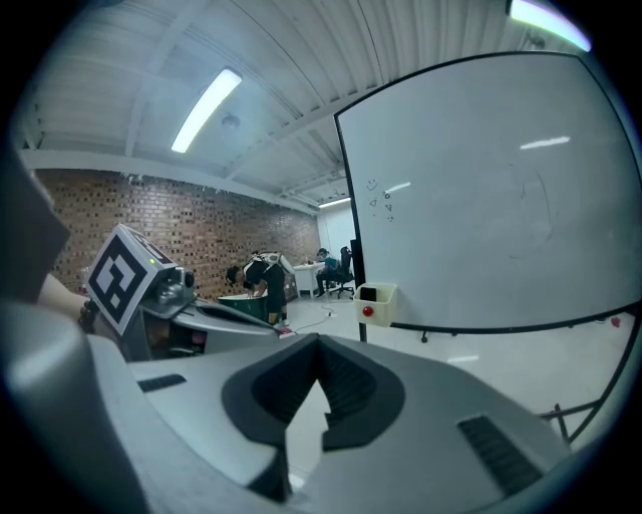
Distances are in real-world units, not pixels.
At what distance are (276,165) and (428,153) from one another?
2752 millimetres

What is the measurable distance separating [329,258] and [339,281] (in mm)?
583

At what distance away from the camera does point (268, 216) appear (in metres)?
3.203

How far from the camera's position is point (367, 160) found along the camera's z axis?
18.80 inches

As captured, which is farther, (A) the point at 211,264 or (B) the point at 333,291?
(B) the point at 333,291

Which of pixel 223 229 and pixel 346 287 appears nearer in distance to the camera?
pixel 223 229

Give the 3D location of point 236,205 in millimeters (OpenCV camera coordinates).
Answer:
(-1554, -892, 2504)

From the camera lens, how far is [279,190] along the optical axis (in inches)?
132.79

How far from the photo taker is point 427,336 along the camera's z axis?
54.87 inches

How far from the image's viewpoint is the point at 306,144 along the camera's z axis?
6.979 feet

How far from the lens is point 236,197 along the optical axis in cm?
250.7

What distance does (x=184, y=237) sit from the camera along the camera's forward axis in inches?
65.90

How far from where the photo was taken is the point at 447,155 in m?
0.311

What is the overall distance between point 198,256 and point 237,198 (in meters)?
1.291

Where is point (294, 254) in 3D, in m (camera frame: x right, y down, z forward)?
(-0.688, 0.016, 3.890)

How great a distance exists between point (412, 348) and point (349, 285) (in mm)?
2475

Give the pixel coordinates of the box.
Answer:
(377, 301)

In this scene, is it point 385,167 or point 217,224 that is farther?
point 217,224
